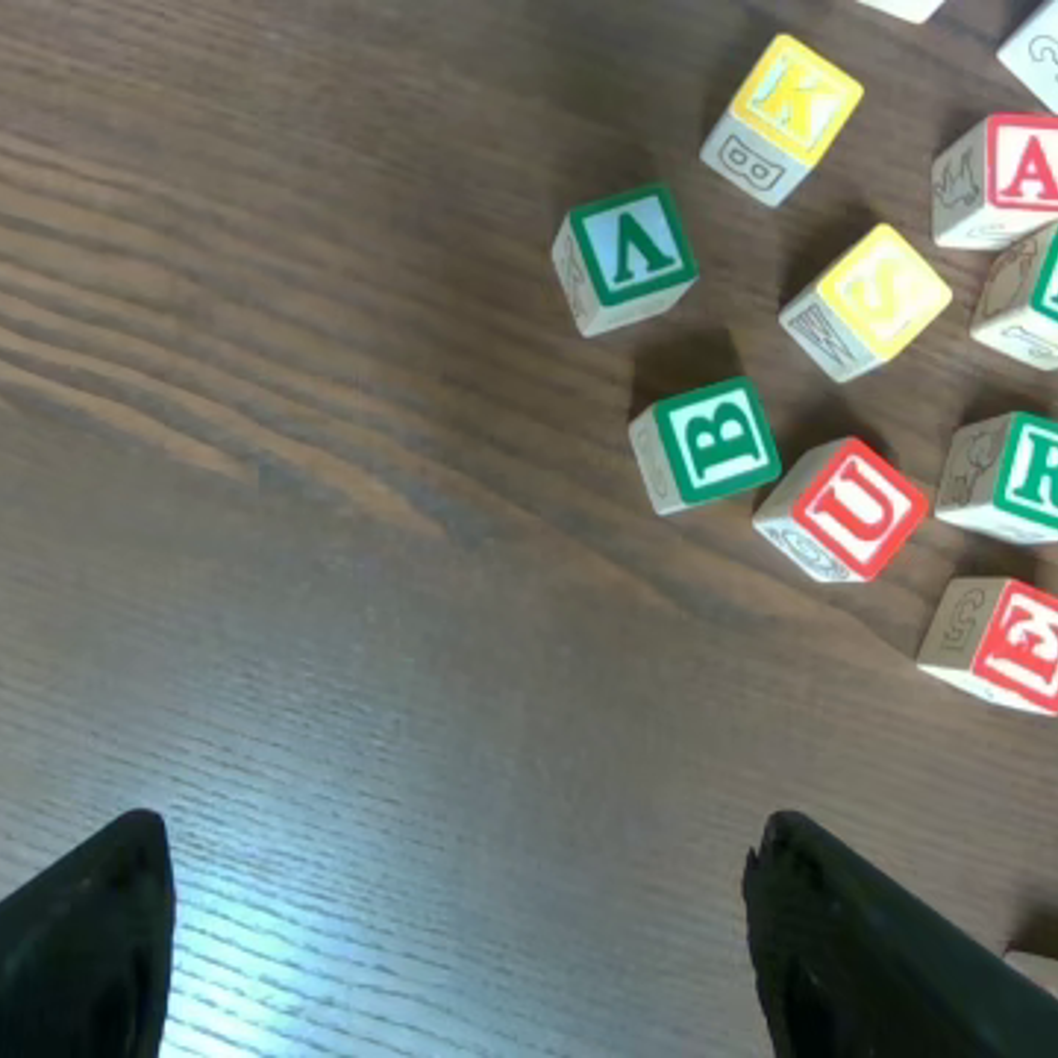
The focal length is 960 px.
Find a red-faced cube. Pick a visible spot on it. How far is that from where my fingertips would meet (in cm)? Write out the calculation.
Where the fingertips would meet: pixel (444, 869), depth ~ 9.5 cm
Red-faced cube: pixel (841, 512), depth ~ 26.4 cm
Forward = object depth - fingertip depth = 26.4 - 9.5 = 16.9 cm
Right of the fingertips ~ 10.9 cm
Down from the fingertips ~ -3.9 cm
Distance = sqrt(forward**2 + right**2 + down**2) = sqrt(16.9**2 + 10.9**2 + (-3.9)**2) = 20.5 cm
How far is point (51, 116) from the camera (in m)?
0.29
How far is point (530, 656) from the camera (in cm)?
28.8
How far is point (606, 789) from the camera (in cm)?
28.6
